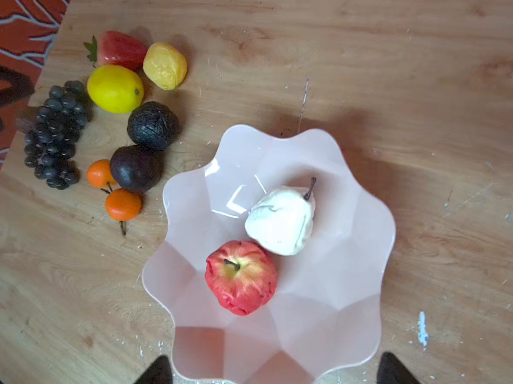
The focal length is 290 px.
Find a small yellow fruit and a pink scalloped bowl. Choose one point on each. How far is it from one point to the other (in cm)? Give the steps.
Small yellow fruit: at (165, 65), depth ≈ 39.9 cm
Pink scalloped bowl: at (329, 324), depth ≈ 27.6 cm
Difference in the image plane ≈ 34.9 cm
Depth difference = 39.9 - 27.6 = 12.3 cm
Straight-line distance = √(difference in the image plane² + depth difference²) = √(34.9² + 12.3²) = 37.0 cm
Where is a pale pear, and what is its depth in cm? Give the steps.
Pixel: (281, 220)
Opposite edges: (280, 187), (280, 255)
Size in the image = 255 - 187 = 68 px
True size ≈ 6.1 cm
Distance from the camera = focal length · true size / size in the image = 290 · 6.1 / 68 = 26.0 cm
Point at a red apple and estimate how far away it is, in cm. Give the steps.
Pixel: (240, 276)
Opposite edges: (222, 245), (262, 306)
Size in the image = √((262 - 222)² + (306 - 245)²) = 73 px
True size ≈ 6.9 cm
Distance from the camera = focal length · true size / size in the image = 290 · 6.9 / 73 = 27.4 cm
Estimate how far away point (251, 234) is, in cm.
29.0
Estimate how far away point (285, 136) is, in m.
0.366
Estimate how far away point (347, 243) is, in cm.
29.1
